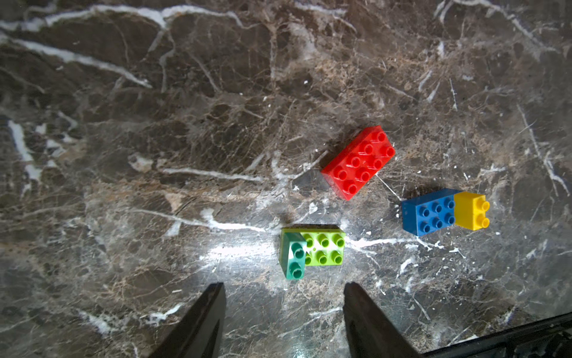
To line up with the gripper, the blue brick at column 427, row 210 must be moved to the left in this image.
The lime-green studded plastic brick at column 324, row 240 and the yellow brick at column 471, row 204 differ in distance from the gripper's fingertips, and the farther object is the yellow brick.
